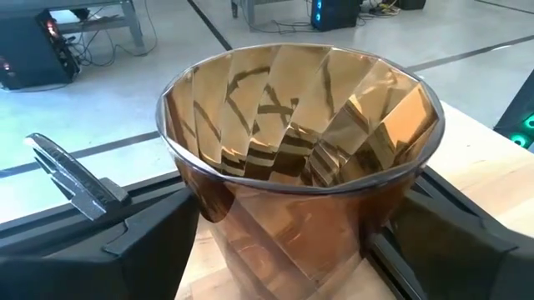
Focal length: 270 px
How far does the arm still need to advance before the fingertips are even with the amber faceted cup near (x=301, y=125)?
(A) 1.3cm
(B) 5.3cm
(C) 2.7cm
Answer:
(B)
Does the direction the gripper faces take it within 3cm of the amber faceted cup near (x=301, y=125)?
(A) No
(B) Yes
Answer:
(B)
